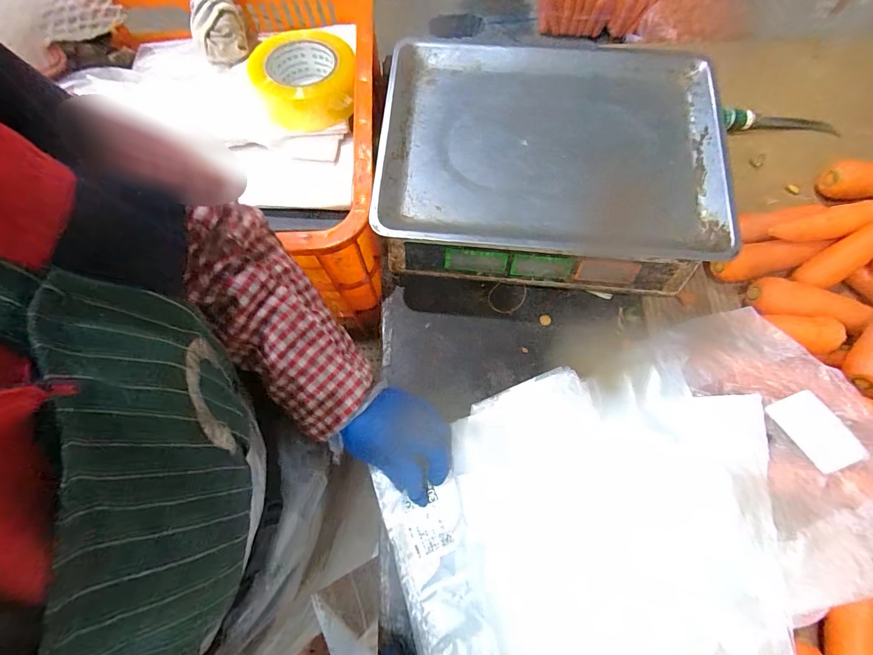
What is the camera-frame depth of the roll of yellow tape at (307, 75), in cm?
48.1
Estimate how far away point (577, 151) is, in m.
0.384
